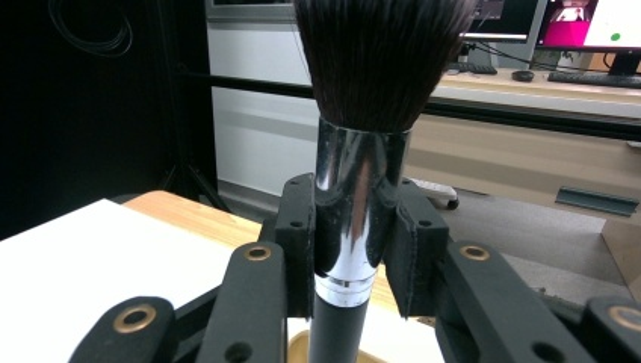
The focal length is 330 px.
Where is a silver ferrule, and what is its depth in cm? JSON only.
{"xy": [359, 162], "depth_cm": 7.5}
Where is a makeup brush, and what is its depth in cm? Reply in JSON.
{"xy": [381, 44], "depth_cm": 5.9}
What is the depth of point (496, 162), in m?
1.218
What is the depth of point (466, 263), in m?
0.067
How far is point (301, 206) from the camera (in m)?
0.087
